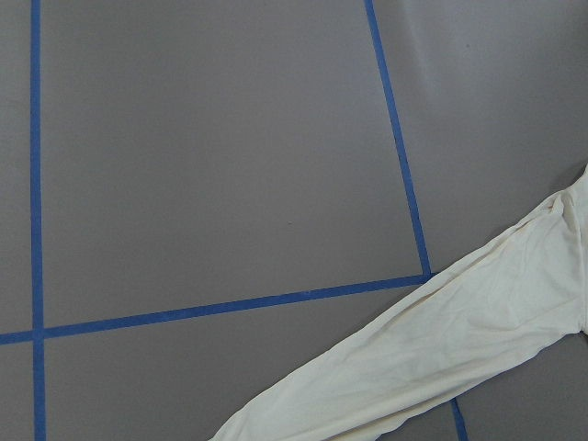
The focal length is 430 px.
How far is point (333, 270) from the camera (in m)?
0.457
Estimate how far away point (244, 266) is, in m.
0.446
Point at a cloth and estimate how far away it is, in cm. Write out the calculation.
Location: (507, 300)
Edges: (396, 304), (457, 393)
Size in pixels = √((457 - 396)² + (393 - 304)²) = 108 px
Real size ≈ 11.0 cm
Distance = focal length × real size / size in pixels = 430 × 11.0 / 108 = 43.8 cm
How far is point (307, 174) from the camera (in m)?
0.479
